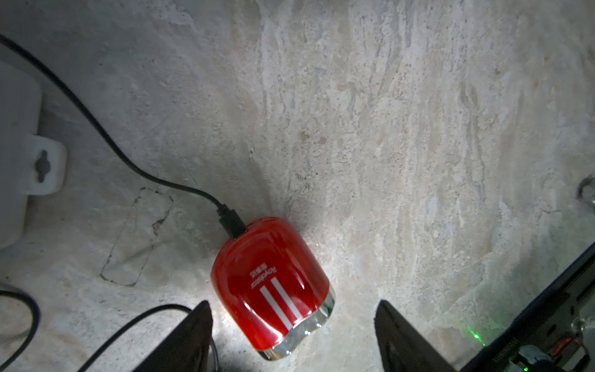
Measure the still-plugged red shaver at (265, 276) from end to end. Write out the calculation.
Physical size: about 6.3 cm
Edges: (237, 238), (308, 334)
Size in the image = sqrt((308 - 237)^2 + (334 - 238)^2) = 119 px
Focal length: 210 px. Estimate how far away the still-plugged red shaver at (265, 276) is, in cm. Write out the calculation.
Distance = focal length * physical size / size in the image = 210 * 6.3 / 119 = 11.1 cm
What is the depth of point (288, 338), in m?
0.110
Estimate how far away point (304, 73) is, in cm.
13.9
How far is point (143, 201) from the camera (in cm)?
12.1
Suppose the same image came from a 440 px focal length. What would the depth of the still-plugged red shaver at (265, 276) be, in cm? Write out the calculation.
Distance = focal length * physical size / size in the image = 440 * 6.3 / 119 = 23.3 cm
